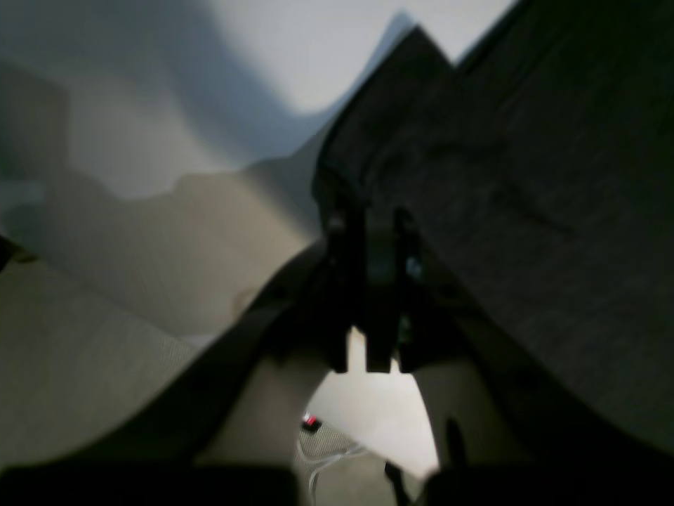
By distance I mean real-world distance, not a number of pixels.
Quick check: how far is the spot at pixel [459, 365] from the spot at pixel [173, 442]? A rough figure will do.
2 inches.
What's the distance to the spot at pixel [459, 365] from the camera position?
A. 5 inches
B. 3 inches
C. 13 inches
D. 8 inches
B. 3 inches
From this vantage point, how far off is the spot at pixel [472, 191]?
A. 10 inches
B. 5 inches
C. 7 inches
C. 7 inches
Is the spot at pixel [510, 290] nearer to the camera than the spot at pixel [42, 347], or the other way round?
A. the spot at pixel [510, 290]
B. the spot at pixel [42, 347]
A. the spot at pixel [510, 290]
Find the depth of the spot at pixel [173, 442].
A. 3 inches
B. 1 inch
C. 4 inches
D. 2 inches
D. 2 inches
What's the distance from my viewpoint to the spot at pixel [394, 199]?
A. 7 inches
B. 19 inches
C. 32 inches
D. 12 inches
A. 7 inches
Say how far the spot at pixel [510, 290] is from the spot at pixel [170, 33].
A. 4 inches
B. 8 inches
B. 8 inches
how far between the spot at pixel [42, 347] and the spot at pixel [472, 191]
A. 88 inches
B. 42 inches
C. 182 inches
B. 42 inches
